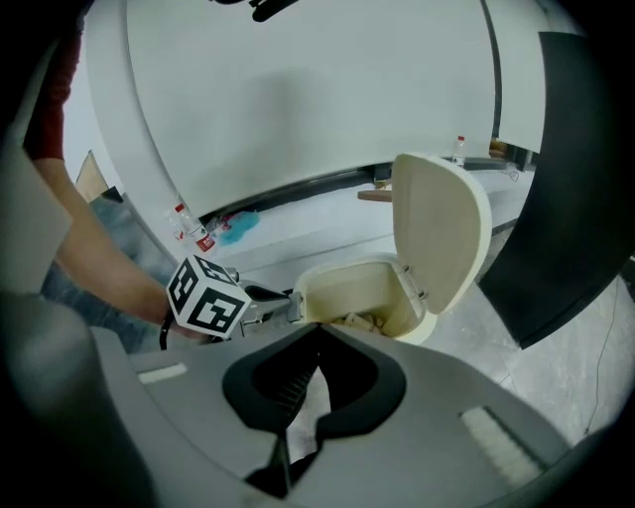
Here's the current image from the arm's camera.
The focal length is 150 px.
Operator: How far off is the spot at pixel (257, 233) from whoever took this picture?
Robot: 563 millimetres
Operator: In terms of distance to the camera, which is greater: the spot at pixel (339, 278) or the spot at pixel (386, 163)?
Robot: the spot at pixel (386, 163)
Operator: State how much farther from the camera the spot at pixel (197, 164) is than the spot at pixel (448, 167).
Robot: 333 millimetres
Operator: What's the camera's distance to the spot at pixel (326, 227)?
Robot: 495 millimetres
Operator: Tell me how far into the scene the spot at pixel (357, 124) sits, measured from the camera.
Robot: 443 millimetres
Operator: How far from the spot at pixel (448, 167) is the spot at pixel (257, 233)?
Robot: 588 millimetres
